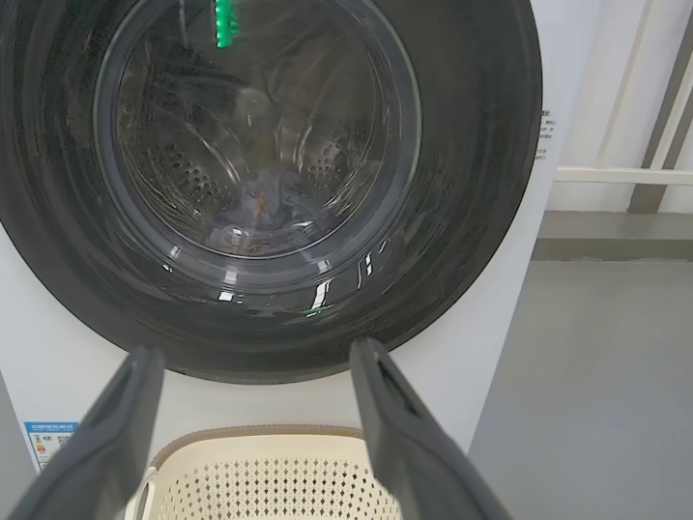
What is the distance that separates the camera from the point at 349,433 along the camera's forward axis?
1.811 ft

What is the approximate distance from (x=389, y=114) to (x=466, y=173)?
0.275 ft

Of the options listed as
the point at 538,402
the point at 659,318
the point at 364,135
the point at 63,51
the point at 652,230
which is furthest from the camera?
the point at 652,230

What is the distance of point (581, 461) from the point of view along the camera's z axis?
71.4 centimetres

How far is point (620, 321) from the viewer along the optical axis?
3.562ft

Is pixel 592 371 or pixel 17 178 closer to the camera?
pixel 17 178

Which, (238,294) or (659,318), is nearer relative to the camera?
(238,294)

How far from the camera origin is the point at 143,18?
0.355 meters

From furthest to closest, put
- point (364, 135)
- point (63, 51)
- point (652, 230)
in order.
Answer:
point (652, 230) > point (364, 135) > point (63, 51)

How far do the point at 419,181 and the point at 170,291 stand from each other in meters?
0.257

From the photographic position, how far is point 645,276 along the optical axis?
1309mm

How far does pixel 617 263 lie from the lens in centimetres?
137.7

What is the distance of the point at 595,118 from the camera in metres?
1.410

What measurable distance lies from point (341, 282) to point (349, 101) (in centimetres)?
17.1

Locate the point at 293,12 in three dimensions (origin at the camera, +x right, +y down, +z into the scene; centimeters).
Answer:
(-4.3, -20.0, 38.1)

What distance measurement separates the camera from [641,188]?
1535 millimetres

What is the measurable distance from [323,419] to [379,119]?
0.353 meters

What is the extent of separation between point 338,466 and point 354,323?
0.203m

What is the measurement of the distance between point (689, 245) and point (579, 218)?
27.8 centimetres

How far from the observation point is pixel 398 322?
47.9 cm

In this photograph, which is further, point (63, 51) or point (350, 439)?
point (350, 439)

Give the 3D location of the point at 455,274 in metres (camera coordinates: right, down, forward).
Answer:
(0.100, 0.014, 0.467)

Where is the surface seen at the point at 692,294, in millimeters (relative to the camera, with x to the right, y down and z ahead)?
(813, 82, 1239)
